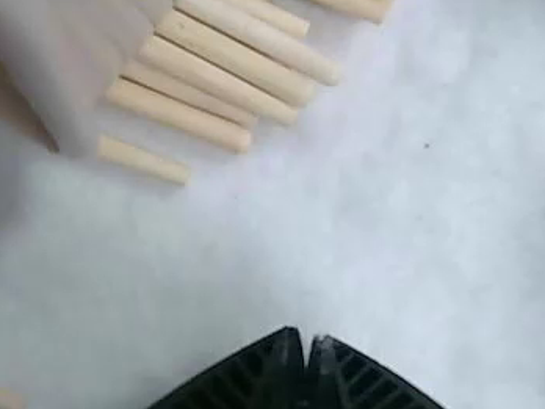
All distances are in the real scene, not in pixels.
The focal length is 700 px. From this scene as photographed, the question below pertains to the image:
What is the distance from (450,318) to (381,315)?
17 mm

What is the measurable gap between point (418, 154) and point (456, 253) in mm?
24

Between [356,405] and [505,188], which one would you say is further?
[505,188]

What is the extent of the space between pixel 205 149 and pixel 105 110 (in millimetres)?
22

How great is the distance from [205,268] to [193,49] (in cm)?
4.6

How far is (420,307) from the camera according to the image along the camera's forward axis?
0.517ft

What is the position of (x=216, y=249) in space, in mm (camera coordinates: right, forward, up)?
(-12, 153, -10)

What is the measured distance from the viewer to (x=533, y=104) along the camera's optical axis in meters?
0.166

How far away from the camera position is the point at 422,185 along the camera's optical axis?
6.32 inches

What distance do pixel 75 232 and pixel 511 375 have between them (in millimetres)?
102

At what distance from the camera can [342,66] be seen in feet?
0.525

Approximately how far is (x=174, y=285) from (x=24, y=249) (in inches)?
1.20

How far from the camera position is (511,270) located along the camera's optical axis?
16.3cm

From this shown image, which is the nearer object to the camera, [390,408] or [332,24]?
[390,408]

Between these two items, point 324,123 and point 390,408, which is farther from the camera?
point 324,123

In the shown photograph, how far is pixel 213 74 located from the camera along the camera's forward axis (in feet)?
0.491

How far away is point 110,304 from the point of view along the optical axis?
14.9 cm

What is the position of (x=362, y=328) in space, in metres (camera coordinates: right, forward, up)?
(0.020, 0.155, -0.028)

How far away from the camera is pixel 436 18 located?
0.540 feet

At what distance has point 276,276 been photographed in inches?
6.07

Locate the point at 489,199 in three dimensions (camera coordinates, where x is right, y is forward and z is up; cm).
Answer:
(5.1, 16.2, 0.1)
